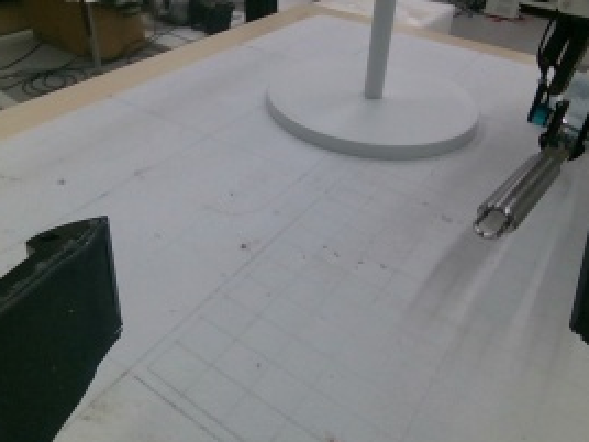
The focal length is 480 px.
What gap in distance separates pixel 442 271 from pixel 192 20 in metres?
2.509

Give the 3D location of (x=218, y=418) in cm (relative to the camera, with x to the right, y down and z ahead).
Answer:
(-3.4, 9.0, 21.8)

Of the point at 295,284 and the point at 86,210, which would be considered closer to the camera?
the point at 295,284

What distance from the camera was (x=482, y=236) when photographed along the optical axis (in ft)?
1.081

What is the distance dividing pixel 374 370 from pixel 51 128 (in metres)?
0.347

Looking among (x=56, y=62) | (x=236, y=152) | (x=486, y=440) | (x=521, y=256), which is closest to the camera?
(x=486, y=440)

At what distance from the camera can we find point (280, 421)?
219 millimetres

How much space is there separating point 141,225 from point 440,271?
0.649ft

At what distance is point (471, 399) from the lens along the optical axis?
0.233 m

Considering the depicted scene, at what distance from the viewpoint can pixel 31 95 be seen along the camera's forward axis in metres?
1.825

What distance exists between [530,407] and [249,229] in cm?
19.1

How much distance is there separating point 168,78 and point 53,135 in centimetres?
15.0

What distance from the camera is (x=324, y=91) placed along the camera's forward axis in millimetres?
478

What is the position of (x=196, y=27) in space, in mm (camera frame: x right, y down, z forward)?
(-512, -1014, 2475)

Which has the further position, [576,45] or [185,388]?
[576,45]

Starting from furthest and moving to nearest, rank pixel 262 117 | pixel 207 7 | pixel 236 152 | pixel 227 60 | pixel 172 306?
pixel 207 7, pixel 227 60, pixel 262 117, pixel 236 152, pixel 172 306

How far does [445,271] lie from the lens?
30.1 cm

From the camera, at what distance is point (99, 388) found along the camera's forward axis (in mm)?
226

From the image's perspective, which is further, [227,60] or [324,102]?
[227,60]

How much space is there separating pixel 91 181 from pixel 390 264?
0.227 m

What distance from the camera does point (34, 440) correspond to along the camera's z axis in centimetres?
6.5

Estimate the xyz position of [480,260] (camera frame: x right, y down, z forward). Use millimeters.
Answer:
(121, 26, 311)

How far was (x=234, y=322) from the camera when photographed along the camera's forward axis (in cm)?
26.2
